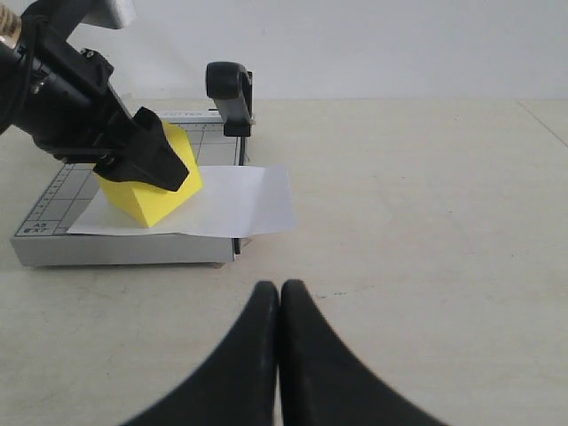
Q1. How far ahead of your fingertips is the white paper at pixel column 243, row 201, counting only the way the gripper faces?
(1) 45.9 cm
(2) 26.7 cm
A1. 2

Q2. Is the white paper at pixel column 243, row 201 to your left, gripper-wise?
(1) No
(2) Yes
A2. 2

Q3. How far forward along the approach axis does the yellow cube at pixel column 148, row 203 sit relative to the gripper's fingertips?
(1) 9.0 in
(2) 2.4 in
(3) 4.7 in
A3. 1

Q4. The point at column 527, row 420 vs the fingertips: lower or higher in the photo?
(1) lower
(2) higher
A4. 1

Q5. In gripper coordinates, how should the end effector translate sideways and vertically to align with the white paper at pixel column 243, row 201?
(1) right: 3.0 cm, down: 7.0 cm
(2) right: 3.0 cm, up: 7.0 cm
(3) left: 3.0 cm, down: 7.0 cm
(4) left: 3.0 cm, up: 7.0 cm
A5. 3

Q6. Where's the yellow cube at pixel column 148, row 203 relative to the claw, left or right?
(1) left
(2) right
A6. 1

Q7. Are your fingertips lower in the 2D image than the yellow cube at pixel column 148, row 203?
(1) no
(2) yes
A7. 2

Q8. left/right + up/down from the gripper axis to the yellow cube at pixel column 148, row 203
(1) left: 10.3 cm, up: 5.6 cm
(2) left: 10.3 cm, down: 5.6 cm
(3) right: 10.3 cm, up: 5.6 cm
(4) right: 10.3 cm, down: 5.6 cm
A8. 2

